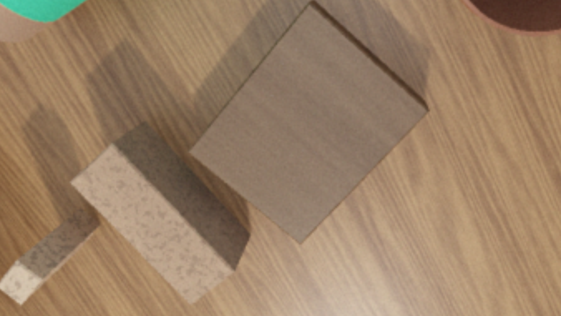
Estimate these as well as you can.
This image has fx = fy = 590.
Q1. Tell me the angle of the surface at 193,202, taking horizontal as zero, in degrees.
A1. 90

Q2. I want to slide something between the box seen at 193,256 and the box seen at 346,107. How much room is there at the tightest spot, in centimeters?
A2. 1.3

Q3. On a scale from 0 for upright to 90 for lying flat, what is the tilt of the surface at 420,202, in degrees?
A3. 90

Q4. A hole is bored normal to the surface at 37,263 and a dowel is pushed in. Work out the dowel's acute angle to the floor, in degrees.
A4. 1

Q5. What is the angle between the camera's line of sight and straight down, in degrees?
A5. 19

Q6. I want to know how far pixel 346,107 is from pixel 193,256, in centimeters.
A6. 8.7

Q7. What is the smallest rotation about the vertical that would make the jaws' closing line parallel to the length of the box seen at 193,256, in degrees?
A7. 50

